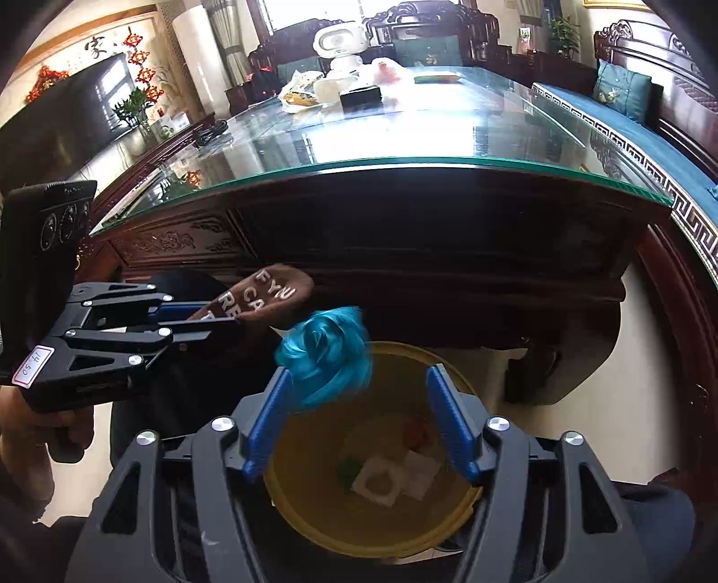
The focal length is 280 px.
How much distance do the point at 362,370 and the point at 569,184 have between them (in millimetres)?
210

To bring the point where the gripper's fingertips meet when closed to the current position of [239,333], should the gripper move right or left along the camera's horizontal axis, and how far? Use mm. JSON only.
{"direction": "left", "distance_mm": 71}

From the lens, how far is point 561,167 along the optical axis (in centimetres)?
15.4

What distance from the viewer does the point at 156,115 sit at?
1547 millimetres

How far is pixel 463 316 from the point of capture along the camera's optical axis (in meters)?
0.318

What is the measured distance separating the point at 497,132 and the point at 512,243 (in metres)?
0.114

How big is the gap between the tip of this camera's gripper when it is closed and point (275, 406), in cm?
4.8

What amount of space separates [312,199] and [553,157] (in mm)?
227

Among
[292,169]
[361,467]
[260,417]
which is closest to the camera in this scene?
[260,417]

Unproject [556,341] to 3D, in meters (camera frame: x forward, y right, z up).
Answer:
(0.292, 0.263, -0.053)

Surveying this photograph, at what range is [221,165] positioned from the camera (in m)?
0.300

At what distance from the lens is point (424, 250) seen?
0.278 meters

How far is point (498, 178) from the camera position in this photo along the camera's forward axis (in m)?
0.176

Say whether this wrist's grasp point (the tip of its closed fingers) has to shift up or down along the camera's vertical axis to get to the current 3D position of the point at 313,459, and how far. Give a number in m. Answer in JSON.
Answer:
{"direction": "down", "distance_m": 0.239}

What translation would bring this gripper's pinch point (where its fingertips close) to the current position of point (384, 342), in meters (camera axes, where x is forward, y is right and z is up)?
(0.241, 0.035, -0.020)

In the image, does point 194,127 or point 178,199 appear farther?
point 194,127

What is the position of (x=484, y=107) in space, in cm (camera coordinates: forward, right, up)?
(27.9, 17.4, 26.5)

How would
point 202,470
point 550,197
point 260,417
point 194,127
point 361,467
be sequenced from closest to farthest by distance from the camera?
point 202,470
point 260,417
point 550,197
point 361,467
point 194,127

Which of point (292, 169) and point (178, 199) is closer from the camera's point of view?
point (292, 169)

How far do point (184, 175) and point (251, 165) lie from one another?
0.187m

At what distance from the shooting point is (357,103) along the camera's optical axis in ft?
1.173

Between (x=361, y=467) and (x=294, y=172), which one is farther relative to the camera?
(x=361, y=467)

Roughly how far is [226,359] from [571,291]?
342 millimetres

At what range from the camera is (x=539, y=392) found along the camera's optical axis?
0.402m

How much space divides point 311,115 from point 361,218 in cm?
26.5

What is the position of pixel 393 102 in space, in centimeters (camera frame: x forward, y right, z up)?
(34.1, 5.5, 30.4)

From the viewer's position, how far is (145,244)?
1.288 feet
